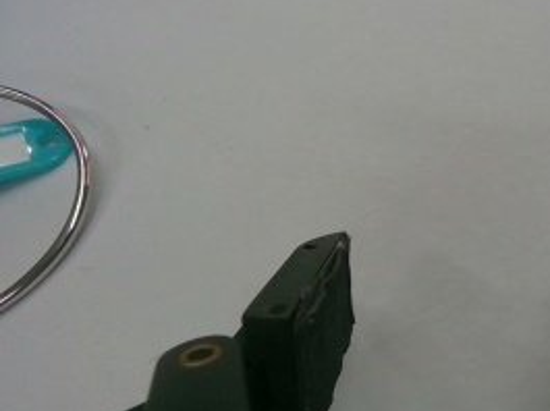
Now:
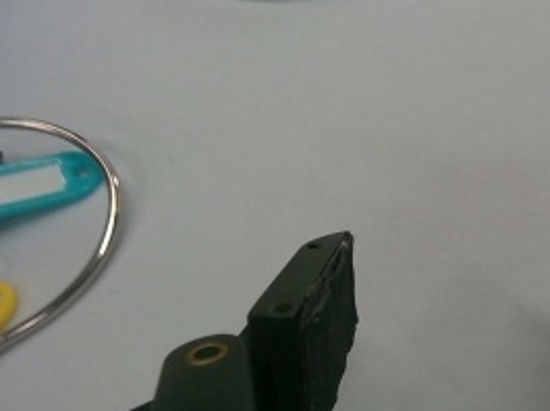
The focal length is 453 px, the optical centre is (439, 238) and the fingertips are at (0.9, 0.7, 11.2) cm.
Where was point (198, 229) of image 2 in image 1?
[175, 202]
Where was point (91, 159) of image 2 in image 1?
[58, 127]
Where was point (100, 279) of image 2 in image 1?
[71, 255]
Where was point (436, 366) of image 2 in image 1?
[435, 362]
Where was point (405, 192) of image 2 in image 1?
[398, 159]
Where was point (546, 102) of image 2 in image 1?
[545, 66]
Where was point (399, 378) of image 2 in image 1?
[398, 370]
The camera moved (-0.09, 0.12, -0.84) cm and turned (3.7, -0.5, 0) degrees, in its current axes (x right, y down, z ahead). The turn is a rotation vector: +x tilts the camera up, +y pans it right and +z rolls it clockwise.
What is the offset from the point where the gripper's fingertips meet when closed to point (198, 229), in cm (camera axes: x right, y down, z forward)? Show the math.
Match in image 1: (175, 202)
Lens distortion: small
Corrected for the turn = (175, 202) rotated by (-3.7, 0.5, 0) degrees = (181, 231)
Parallax in x = 181 - 198 = -17 px
Pixels from centre = 181 - 439 = -258 px
Depth = (focal length × move right - pixels from centre × move ahead) / parallax = (453 × (-0.09) - (-258) × (-0.84)) / (-17) = (-40.77 - 216.72) / (-17) = -257.49 / (-17) = 15.1 cm
Right of the camera = (x - centre x) × depth / focal length = (198 - 439) × 15.1 / 453 = -8.0 cm
Down from the camera = (y - centre y) × depth / focal length = (229 - 238) × 15.1 / 453 = -0.3 cm
From the fingertips = (right, down, depth) - fingertips = (-8.0, -0.3, 15.1) - (0.9, 0.7, 11.2) = (-8.9, -1.0, 3.9) cm
Between the fingers? no
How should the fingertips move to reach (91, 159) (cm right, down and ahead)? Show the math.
Match in image 1: (58, 127)
Lens distortion: small
Corrected for the turn = (58, 127) rotated by (-3.7, 0.5, 0) degrees = (70, 158)
Parallax in x = 70 - 91 = -21 px
Pixels from centre = 70 - 439 = -369 px
Depth = (focal length × move right - pixels from centre × move ahead) / parallax = (453 × (-0.09) - (-369) × (-0.84)) / (-21) = (-40.77 - 309.96) / (-21) = -350.73 / (-21) = 16.7 cm
Right of the camera ≈ -13.0 cm
Down from the camera ≈ -2.9 cm
From the fingertips = (right, down, depth) - fingertips = (-13.0, -2.9, 16.7) - (0.9, 0.7, 11.2) = (-13.9, -3.6, 5.5) cm
Between the fingers? no
